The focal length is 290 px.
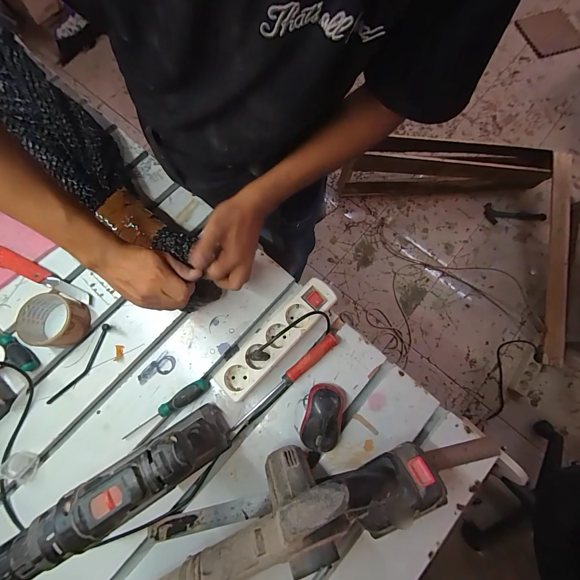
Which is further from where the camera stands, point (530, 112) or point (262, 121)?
point (530, 112)

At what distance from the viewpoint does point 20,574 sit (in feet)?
0.790

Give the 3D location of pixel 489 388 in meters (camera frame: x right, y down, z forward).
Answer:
(0.828, 0.408, 1.213)

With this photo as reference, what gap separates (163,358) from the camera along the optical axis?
49.1 cm

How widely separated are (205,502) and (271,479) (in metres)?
0.122

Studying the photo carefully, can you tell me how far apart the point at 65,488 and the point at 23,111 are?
650 millimetres

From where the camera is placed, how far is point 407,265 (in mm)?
1368

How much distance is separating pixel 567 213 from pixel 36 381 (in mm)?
1886

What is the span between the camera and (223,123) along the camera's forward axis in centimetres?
33.2

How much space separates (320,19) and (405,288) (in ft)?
4.070

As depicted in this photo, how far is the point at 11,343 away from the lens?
0.488 metres

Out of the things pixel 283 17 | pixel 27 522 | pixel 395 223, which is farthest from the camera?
pixel 395 223

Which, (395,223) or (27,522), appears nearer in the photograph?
(27,522)

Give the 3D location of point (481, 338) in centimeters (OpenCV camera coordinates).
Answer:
(83.6, 21.1, 127.8)

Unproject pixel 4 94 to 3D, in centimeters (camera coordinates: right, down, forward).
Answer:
(-53.1, -36.4, 54.5)

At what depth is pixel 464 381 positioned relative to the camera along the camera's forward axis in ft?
4.035

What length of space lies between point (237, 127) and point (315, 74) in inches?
4.43

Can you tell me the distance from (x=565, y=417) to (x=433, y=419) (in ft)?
3.726

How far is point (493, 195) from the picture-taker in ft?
4.675

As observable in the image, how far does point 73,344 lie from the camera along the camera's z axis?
506 millimetres

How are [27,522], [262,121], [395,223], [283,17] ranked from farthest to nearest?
[395,223] → [27,522] → [262,121] → [283,17]

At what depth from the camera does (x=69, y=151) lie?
0.530 metres

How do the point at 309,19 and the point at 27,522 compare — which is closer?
the point at 309,19
